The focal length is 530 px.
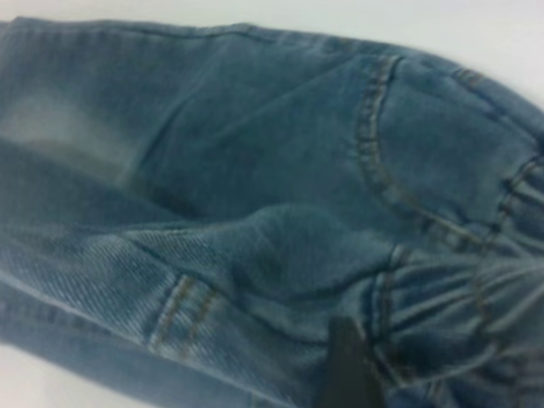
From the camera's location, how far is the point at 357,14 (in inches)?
11.91

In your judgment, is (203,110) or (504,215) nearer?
(504,215)

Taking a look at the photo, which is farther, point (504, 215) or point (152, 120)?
point (152, 120)

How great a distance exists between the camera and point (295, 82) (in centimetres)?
31.1

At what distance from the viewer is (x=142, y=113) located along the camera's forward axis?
1.140ft

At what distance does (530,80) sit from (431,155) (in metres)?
0.053

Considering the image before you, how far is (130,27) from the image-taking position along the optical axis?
1.271 ft

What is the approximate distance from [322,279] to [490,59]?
0.131m

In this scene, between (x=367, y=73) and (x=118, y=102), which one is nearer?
(x=367, y=73)

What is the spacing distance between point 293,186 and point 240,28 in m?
0.122

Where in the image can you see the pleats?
[484,320]

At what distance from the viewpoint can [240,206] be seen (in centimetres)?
29.3

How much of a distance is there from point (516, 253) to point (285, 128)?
0.445 ft

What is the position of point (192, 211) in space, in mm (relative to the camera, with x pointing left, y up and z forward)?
(45, -4, 303)

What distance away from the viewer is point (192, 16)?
1.207 ft

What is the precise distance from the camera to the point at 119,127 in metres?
0.350

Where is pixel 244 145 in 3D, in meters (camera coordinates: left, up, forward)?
(0.016, 0.034, 0.307)

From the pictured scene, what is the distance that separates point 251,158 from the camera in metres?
0.302
